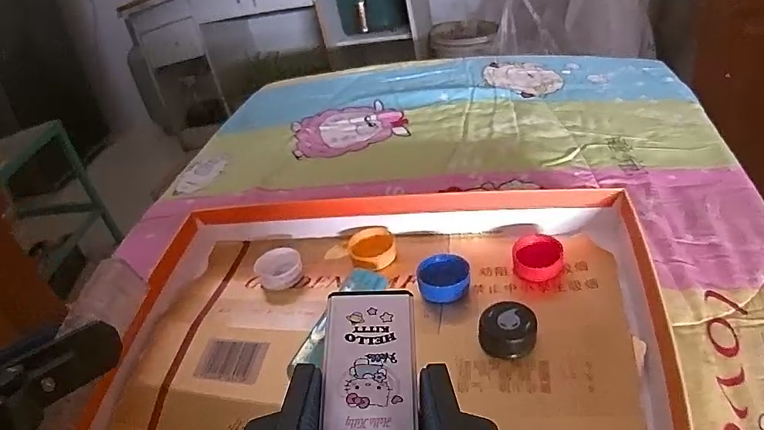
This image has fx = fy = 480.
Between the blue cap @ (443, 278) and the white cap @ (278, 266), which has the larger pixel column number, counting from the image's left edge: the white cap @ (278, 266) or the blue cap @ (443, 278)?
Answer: The blue cap.
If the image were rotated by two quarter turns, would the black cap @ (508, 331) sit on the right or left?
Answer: Left.
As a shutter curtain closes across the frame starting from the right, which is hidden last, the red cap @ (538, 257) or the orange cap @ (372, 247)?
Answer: The orange cap.
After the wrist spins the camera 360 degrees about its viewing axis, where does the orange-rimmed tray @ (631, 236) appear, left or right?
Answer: Right.
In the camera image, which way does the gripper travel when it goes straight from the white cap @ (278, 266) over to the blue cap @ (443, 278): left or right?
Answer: Right.
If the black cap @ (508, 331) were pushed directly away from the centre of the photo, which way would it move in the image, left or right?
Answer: Right.
